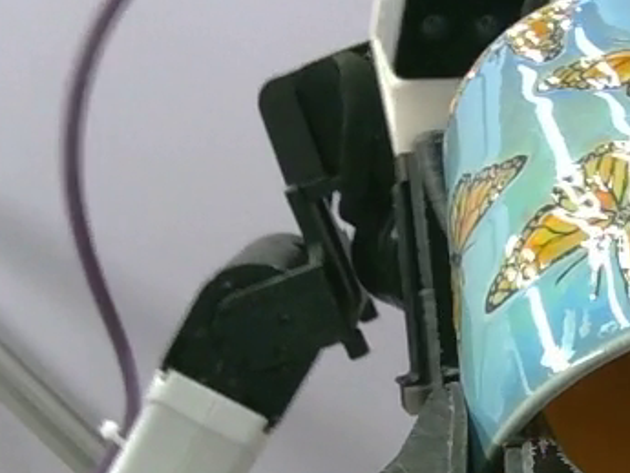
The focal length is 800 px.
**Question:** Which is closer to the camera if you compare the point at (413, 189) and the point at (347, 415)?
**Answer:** the point at (413, 189)

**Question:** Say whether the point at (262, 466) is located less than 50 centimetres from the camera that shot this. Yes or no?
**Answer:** no

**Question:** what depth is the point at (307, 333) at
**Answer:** ~34.3 centimetres

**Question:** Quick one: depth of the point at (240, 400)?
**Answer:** ~35.8 centimetres

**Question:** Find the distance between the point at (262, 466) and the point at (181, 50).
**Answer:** ~36.7 centimetres

